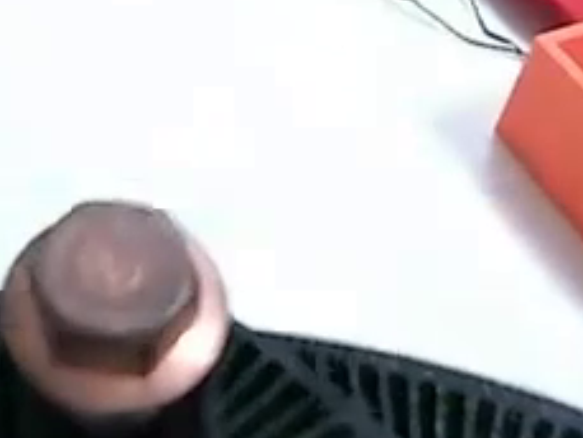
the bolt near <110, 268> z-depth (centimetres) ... 12
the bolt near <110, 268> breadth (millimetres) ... 16
